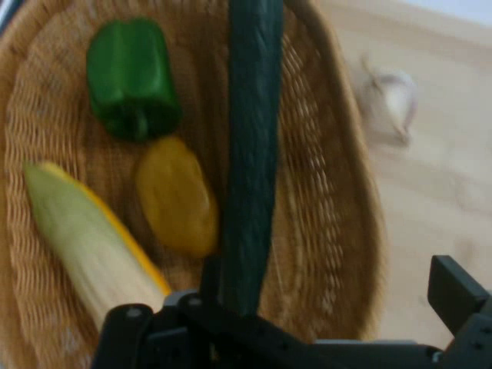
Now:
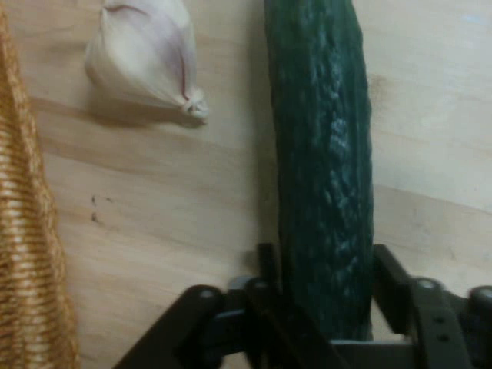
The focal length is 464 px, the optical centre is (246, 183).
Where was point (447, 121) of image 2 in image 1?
out of view
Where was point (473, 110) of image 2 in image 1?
out of view
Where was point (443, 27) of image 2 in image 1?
out of view
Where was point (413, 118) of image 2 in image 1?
out of view
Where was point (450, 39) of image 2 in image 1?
out of view
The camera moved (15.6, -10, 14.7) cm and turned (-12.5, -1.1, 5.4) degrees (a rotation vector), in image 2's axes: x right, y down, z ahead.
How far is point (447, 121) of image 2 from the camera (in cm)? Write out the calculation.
In image 1: out of view, so can't triangulate
Depth ~ 18.8 cm
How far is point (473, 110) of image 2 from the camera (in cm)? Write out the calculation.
In image 1: out of view, so can't triangulate
Depth ~ 18.7 cm
